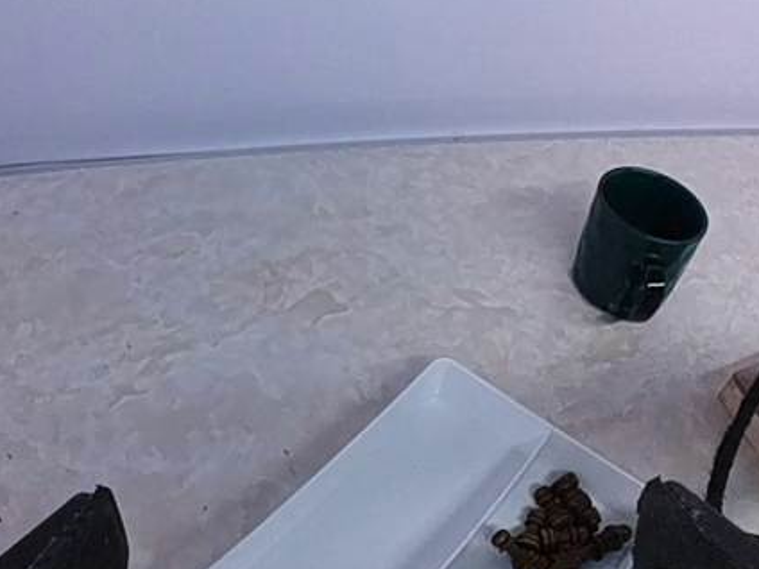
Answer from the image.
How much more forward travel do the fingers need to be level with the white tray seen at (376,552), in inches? Around 5.3 inches forward.
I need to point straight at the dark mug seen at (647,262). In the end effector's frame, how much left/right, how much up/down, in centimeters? Move the gripper 19.0 centimeters right and 11.8 centimeters down.
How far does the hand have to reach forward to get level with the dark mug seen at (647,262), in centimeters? Roughly 28.7 centimeters.
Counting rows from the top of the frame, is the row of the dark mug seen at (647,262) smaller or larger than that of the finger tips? The row number is smaller for the dark mug seen at (647,262).
